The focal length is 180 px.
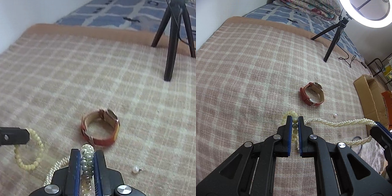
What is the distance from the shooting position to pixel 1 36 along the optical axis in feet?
1.646

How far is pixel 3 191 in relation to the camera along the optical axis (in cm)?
21.2

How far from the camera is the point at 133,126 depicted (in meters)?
0.281

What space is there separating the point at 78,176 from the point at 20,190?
0.591 feet

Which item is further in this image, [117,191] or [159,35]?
[159,35]

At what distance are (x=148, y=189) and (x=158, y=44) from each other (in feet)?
1.247

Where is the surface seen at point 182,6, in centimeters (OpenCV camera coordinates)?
(17.5, -18.8, 31.0)

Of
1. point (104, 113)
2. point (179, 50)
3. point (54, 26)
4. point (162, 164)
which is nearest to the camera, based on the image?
point (162, 164)

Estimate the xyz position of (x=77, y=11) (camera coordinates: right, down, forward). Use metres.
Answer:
(-0.095, -0.425, 0.812)

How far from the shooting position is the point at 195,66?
383 mm

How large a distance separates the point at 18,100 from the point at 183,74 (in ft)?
1.164

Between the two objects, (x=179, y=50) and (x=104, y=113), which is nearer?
(x=104, y=113)

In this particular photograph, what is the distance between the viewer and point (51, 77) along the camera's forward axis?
0.391 metres

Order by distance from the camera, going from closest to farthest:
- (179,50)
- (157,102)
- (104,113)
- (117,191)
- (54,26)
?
(117,191) < (104,113) < (157,102) < (179,50) < (54,26)

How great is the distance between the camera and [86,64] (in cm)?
41.6

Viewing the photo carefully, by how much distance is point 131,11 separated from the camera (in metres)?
0.716

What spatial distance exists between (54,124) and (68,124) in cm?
2.3

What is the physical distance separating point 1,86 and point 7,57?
0.147 m

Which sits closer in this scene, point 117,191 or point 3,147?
point 117,191

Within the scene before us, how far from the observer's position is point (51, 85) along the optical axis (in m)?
0.369

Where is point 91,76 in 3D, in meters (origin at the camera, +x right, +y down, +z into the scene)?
(-0.014, -0.046, 0.381)

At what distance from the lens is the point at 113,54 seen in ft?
1.433

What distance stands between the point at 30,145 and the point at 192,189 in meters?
0.248
